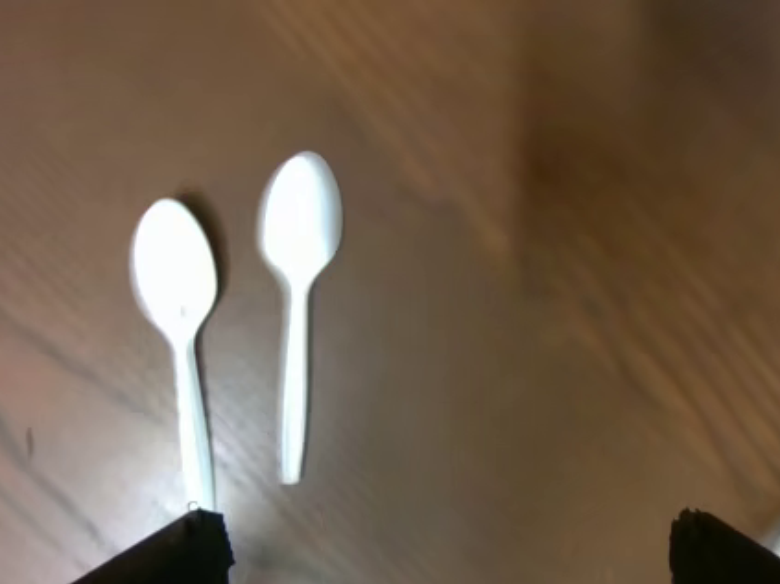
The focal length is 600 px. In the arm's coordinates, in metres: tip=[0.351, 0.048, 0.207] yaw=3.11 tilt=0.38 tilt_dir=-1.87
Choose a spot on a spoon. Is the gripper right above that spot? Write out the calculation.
Spoon: pixel (301, 199)
Where the gripper would land: (397, 360)
Offset right in the image ≈ -0.049 m
Offset up in the image ≈ 0.081 m
Image right, in the arm's axes = (cos(yaw), sin(yaw)) = (cos(3.11), sin(3.11)) = (-1.000, 0.032)
Image up, in the arm's axes = (-sin(yaw), cos(yaw)) = (-0.032, -1.000)
Move = offset right × image right + offset up × image up = -0.049 × (-1.000, 0.032) + 0.081 × (-0.032, -1.000) = (0.046, -0.083) m
New position = tip + move = (0.351, 0.048) + (0.046, -0.083) = (0.397, -0.035) m
Distance to move = √(0.046² + (-0.083)²) = 0.095 m
Lined up (within 0.02 m)? 0.095 ≥ 0.02, so no
